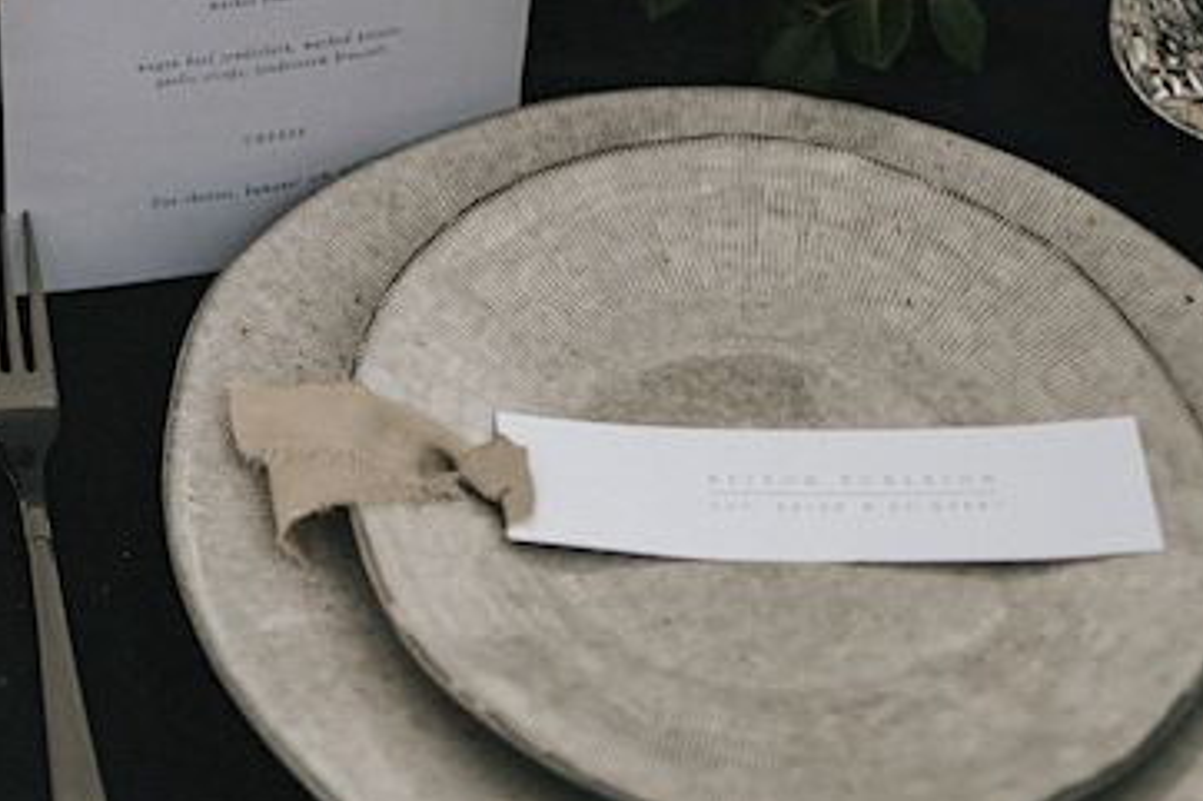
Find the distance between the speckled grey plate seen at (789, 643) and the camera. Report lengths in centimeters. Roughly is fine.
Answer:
~108cm
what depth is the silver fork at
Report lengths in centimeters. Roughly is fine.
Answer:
~115cm
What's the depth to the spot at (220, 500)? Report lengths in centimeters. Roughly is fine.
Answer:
~110cm
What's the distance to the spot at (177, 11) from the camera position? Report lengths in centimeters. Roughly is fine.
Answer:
~118cm
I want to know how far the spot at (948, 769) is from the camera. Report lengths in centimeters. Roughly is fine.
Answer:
~104cm
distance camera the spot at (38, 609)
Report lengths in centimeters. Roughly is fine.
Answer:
~111cm
